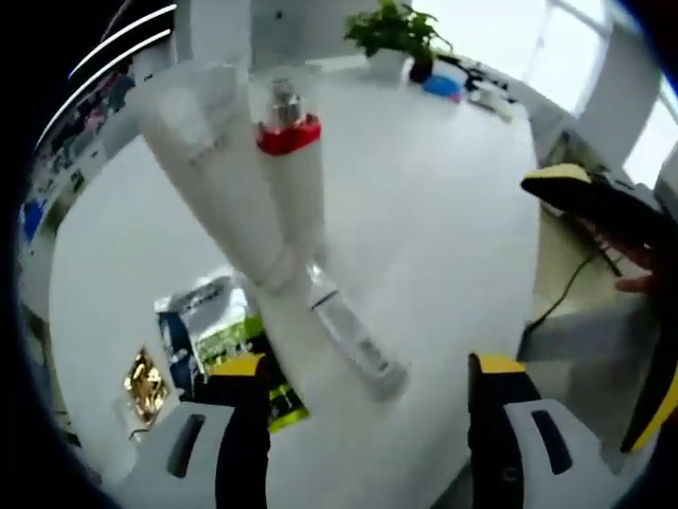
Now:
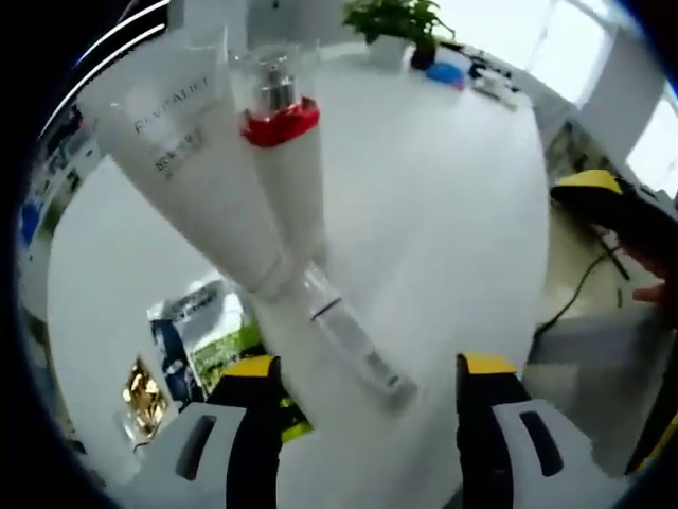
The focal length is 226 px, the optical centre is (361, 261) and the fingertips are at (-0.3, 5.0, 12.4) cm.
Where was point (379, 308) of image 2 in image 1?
[375, 302]
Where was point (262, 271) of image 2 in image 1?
[267, 264]
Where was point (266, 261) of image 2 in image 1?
[271, 256]
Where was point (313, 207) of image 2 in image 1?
[314, 210]
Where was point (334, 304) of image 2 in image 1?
[330, 297]
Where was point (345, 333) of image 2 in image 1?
[342, 324]
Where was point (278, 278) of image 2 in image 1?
[281, 273]
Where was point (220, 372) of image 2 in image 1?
[222, 362]
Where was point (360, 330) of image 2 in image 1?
[356, 321]
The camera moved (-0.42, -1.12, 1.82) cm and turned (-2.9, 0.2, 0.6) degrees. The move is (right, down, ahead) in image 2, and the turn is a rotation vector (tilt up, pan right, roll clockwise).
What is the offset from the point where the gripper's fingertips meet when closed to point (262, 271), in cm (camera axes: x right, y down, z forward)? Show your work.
Match in image 1: (267, 264)
Lens distortion: small
Corrected for the turn = (267, 264) rotated by (2.9, -0.2, -0.6) degrees = (266, 254)
Parallax in y = 254 - 271 = -17 px
Pixels from centre = 254 - 261 = -7 px
Depth = (focal length * move down - pixels from centre * move ahead) / parallax = (226 * (-1.12) - (-7) * 1.82) / (-17) = (-253.12 - (-12.74)) / (-17) = -240.38 / (-17) = 14.1 cm
Right of the camera ≈ -6.6 cm
Down from the camera ≈ 0.7 cm
Offset = (right, down, depth) - fingertips = (-6.6, 0.7, 14.1) - (-0.3, 5.0, 12.4) = (-6.3, -4.3, 1.7) cm
Between the fingers? no
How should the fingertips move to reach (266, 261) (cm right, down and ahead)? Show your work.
Match in image 1: (271, 256)
Lens distortion: small
Corrected for the turn = (271, 256) rotated by (2.9, -0.2, -0.6) degrees = (270, 245)
Parallax in y = 245 - 261 = -16 px
Pixels from centre = 245 - 261 = -16 px
Depth = (focal length * move down - pixels from centre * move ahead) / parallax = (226 * (-1.12) - (-16) * 1.82) / (-16) = (-253.12 - (-29.12)) / (-16) = -224 / (-16) = 14.0 cm
Right of the camera ≈ -6.3 cm
Down from the camera ≈ 0.0 cm
Offset = (right, down, depth) - fingertips = (-6.3, 0.0, 14.0) - (-0.3, 5.0, 12.4) = (-6.0, -5.0, 1.6) cm
Between the fingers? no
